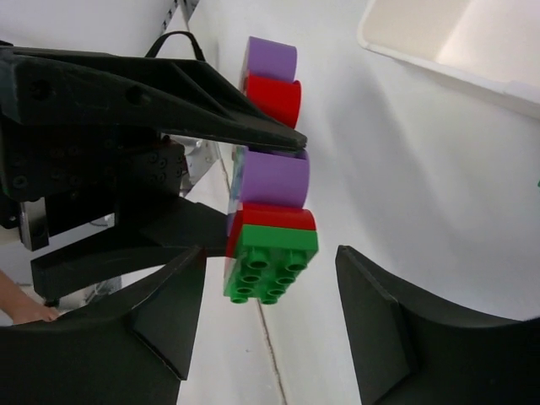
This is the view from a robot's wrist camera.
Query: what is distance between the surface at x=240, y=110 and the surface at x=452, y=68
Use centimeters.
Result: That's roughly 12.5 cm.
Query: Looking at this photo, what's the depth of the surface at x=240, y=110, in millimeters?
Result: The camera is 178 mm from the surface at x=240, y=110.
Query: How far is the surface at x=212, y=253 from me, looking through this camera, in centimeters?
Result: It's about 18.7 cm away.
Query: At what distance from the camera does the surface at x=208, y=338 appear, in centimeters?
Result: 51.8 cm, roughly.
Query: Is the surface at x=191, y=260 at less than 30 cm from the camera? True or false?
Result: true
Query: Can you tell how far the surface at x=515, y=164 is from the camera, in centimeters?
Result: Estimated at 23.8 cm.
